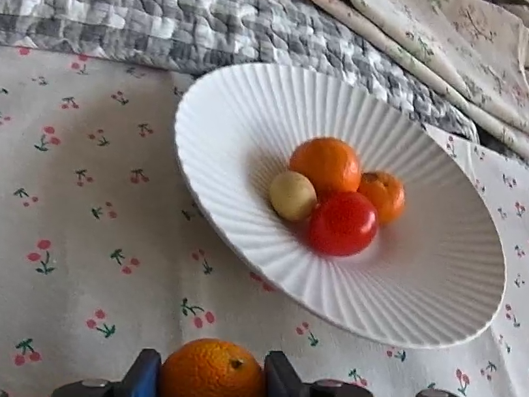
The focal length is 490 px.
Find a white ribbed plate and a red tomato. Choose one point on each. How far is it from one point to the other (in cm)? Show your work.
White ribbed plate: pixel (428, 283), depth ≈ 25.7 cm
Red tomato: pixel (344, 222), depth ≈ 25.0 cm
Gap in the image plane ≈ 6.3 cm
Depth gap = 25.7 - 25.0 = 0.7 cm
Total distance = √(gap in the image plane² + depth gap²) = √(6.3² + 0.7²) = 6.3 cm
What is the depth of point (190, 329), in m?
0.21
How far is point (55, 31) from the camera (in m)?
0.29
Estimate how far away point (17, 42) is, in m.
0.29
